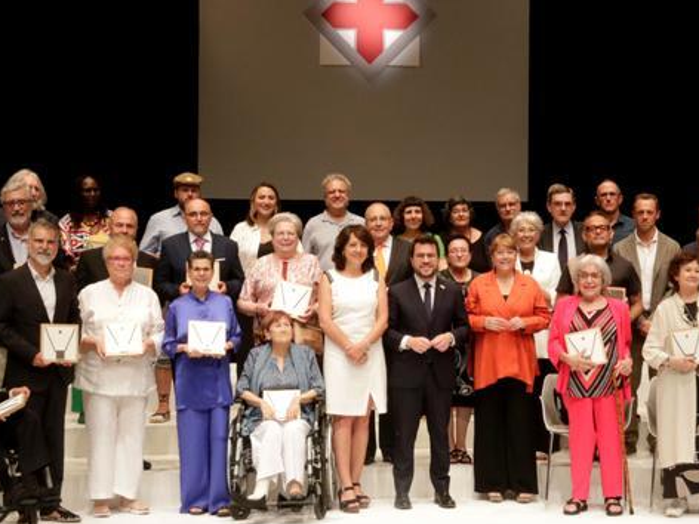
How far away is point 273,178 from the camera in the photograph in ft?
30.8

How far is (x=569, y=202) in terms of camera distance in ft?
24.4

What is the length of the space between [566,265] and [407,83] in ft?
8.97

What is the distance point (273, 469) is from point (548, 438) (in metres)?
1.65

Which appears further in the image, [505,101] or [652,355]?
[505,101]

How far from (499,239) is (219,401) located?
1.60m

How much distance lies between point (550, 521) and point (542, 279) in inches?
51.8

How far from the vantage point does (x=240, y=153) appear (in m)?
9.37

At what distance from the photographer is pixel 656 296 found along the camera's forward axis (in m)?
7.28

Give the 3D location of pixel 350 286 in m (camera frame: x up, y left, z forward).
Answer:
(-0.12, 0.00, 6.93)

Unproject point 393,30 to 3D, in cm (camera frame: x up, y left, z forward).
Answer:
(158, -30, 947)

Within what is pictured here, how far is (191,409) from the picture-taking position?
6.87 meters

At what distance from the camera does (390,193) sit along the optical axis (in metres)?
9.50

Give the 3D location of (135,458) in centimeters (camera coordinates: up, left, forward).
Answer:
(-95, 104, 685)

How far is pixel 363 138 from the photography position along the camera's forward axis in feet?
30.9

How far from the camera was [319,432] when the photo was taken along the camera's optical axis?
671 centimetres

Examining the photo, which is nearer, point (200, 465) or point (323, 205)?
point (200, 465)

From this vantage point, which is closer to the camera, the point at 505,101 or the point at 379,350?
the point at 379,350

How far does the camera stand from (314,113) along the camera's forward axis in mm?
9390

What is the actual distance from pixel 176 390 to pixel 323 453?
31.4 inches

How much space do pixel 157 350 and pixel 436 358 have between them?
137cm
